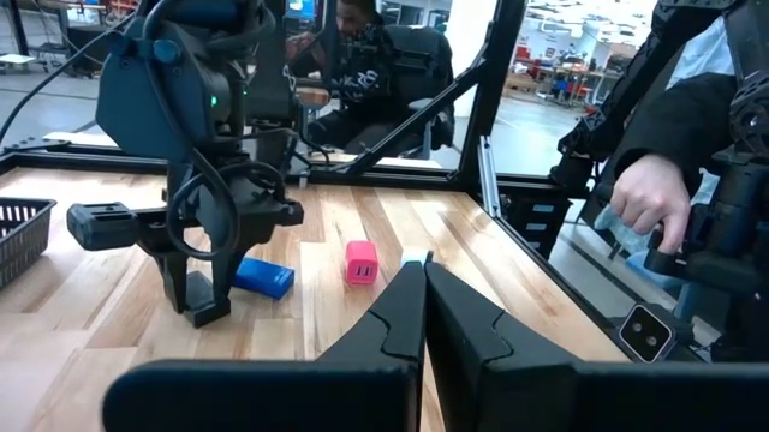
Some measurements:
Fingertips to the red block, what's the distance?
roughly 31.0 cm
